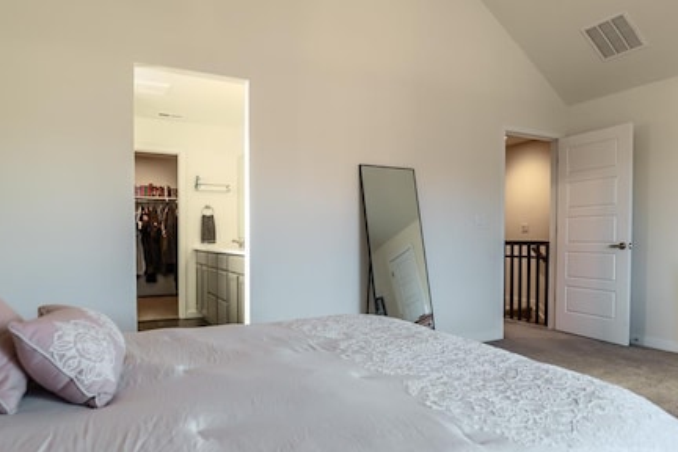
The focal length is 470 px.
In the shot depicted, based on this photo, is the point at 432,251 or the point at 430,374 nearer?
the point at 430,374

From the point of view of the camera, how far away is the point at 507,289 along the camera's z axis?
648cm

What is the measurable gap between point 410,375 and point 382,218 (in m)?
2.67

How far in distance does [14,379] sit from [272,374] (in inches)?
21.8

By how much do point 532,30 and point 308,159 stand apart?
256 centimetres

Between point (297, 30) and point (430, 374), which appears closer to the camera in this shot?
point (430, 374)

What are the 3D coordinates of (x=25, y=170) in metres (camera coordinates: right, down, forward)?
(-1.81, -0.32, 2.75)

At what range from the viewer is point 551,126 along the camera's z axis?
195 inches

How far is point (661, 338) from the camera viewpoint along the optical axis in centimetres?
419

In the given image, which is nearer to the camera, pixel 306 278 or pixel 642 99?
pixel 306 278

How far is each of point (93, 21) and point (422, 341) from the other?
277 cm

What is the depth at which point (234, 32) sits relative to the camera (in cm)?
337

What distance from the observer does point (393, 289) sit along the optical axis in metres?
3.84

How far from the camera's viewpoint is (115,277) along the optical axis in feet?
9.70

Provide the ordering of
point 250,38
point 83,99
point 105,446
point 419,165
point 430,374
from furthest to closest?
point 419,165 → point 250,38 → point 83,99 → point 430,374 → point 105,446

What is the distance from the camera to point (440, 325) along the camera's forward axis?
418 cm

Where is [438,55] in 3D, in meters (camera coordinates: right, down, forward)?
(0.89, -1.51, 4.28)

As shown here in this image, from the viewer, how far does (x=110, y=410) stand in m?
0.94

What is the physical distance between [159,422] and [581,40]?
4.69 metres

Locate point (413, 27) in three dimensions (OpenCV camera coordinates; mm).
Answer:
(643, -1706, 4158)

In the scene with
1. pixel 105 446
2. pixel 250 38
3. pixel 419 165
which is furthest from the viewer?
pixel 419 165

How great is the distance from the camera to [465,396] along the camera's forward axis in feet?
3.43

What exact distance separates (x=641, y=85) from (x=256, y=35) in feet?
11.5
